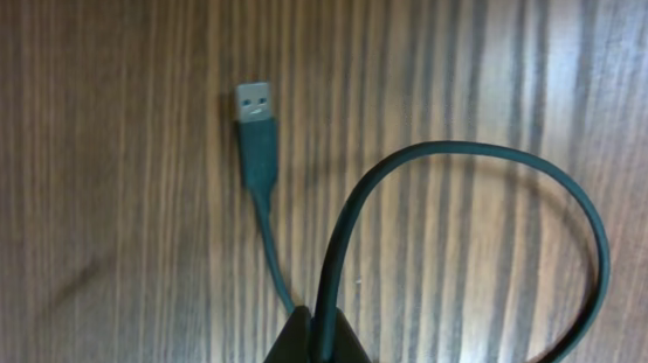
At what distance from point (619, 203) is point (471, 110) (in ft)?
0.248

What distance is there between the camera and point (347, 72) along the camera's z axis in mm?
147

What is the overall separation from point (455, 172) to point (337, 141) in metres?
0.050

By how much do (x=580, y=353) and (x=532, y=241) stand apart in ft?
0.192

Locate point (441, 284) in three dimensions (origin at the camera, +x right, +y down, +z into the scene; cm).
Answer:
(5.0, 4.4, 16.1)

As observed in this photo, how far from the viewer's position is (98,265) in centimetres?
15.4

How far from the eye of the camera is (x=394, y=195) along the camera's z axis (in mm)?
154

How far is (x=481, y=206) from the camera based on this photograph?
0.157 m

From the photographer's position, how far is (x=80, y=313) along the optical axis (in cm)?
15.7

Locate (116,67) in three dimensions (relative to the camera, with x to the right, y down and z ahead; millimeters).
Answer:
(-79, -44, 144)

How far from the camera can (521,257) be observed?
160 mm

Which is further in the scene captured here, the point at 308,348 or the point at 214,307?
the point at 214,307

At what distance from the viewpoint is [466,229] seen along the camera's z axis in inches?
6.21

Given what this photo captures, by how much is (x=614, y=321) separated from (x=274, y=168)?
0.535 ft

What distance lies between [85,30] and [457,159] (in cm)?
15.2

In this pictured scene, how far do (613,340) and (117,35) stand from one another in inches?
9.59

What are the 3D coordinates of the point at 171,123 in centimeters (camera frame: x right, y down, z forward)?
(-6.0, -2.3, 14.7)

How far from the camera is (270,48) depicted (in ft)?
0.475

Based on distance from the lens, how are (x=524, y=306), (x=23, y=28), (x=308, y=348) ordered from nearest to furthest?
(x=308, y=348), (x=23, y=28), (x=524, y=306)

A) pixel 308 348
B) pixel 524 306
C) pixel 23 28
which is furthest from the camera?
pixel 524 306

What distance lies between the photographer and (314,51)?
0.146m

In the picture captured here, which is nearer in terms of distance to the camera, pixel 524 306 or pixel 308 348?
pixel 308 348

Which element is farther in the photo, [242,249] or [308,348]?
[242,249]
